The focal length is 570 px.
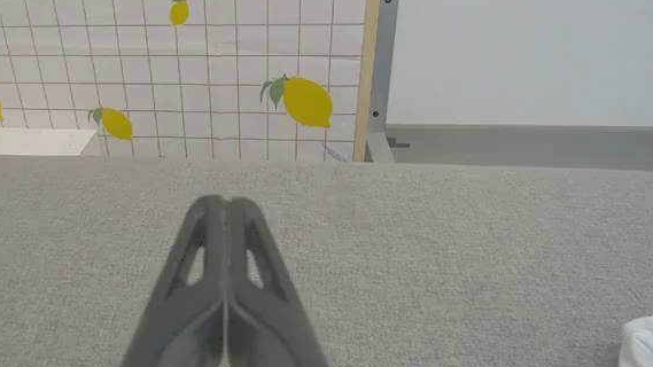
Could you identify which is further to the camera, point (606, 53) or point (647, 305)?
point (606, 53)

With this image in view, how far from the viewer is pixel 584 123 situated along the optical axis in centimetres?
111.2

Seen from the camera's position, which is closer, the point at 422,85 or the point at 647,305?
the point at 647,305

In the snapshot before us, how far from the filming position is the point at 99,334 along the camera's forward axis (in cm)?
26.7

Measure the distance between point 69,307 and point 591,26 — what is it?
0.98m

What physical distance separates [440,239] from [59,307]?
22.2cm

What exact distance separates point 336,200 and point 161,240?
0.12 meters

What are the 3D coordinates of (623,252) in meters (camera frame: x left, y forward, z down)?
(-0.167, 0.365, 0.039)

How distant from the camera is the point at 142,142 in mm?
910

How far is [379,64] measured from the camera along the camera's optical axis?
1.00 meters

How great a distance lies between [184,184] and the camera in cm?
39.5

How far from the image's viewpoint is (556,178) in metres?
0.44

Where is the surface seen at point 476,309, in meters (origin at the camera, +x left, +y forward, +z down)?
(-0.074, 0.310, 0.063)

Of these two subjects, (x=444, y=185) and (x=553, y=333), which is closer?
(x=553, y=333)

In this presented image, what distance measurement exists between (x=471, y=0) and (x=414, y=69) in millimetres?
142

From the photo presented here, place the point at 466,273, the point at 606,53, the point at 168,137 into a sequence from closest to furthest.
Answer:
1. the point at 466,273
2. the point at 168,137
3. the point at 606,53

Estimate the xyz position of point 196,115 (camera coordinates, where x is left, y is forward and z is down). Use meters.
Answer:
(0.207, 0.894, -0.110)

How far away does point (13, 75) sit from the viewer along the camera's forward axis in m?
0.84

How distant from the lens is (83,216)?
35.3 cm

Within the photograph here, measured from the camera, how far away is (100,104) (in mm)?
880

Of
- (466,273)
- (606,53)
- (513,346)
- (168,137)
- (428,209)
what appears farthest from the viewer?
(606,53)

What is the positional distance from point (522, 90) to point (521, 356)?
2.827 ft

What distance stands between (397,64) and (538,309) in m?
0.78
